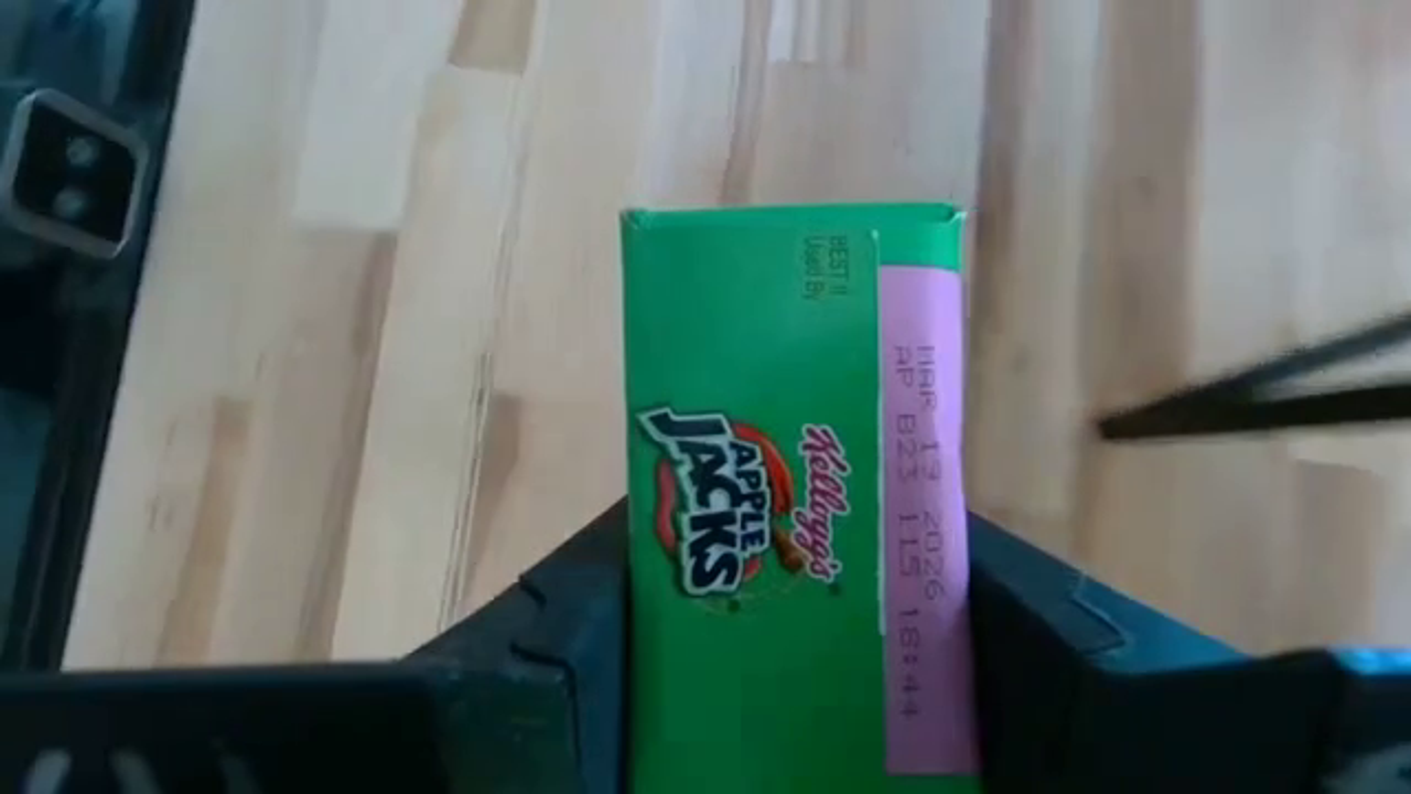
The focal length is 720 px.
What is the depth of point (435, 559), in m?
0.263
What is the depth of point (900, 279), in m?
0.075
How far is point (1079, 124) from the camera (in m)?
0.285
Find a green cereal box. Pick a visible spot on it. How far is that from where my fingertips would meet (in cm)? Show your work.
Where the fingertips would meet: at (785, 519), depth ≈ 10.9 cm
Green cereal box: at (801, 620), depth ≈ 7.4 cm
Forward = object depth − fingertip depth = 7.4 − 10.9 = -3.5 cm
Right of the fingertips ≈ -0.2 cm
Down from the fingertips ≈ 0.5 cm
Straight-line distance = √(forward² + right² + down²) = √((-3.5)² + (-0.2)² + 0.5²) = 3.5 cm
